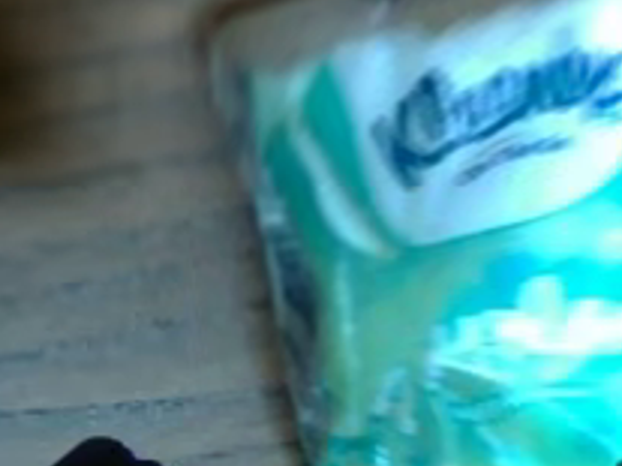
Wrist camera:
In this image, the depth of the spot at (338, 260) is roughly 100mm.
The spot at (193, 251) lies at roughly 127mm from the camera.
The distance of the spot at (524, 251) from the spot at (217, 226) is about 41mm.
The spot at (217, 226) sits 126mm from the camera.
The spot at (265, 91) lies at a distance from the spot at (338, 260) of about 19mm.
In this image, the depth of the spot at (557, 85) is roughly 99mm.
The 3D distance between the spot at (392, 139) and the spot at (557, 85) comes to 19mm.
